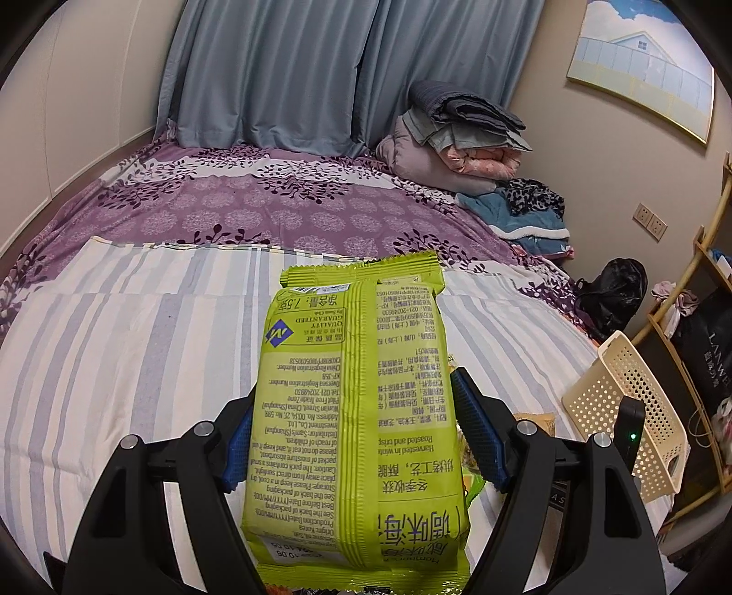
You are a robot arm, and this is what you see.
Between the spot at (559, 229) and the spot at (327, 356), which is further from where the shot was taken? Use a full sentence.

Between the spot at (327, 356) and the spot at (559, 229), the greater distance from the camera belongs to the spot at (559, 229).

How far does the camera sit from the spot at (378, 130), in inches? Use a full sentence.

The picture puts the spot at (378, 130) at a depth of 51.5 inches.

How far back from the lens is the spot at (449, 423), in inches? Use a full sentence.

The spot at (449, 423) sits 2.9 inches from the camera.

